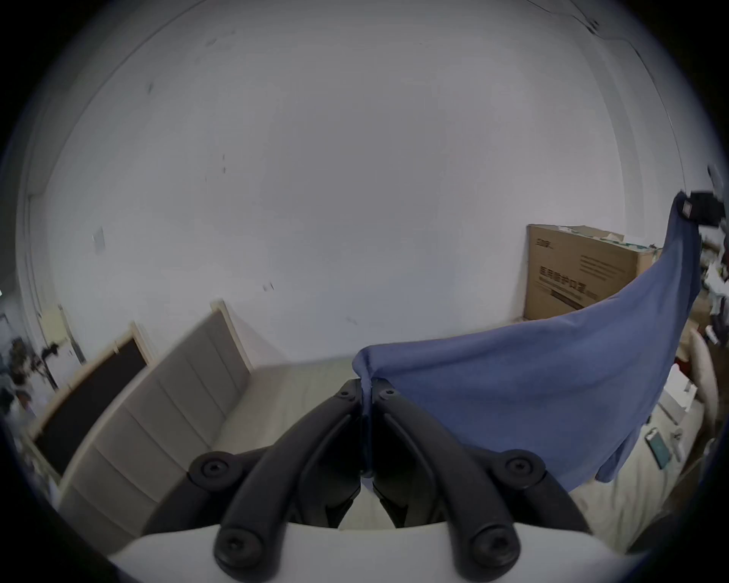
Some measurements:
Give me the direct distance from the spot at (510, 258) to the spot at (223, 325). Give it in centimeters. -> 138.4
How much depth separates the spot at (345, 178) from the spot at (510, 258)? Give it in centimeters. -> 14.7
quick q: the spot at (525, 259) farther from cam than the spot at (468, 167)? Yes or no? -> yes
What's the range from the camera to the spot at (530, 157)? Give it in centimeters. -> 72.0
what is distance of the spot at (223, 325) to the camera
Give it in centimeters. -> 83.0
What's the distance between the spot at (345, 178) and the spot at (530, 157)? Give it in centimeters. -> 91.9
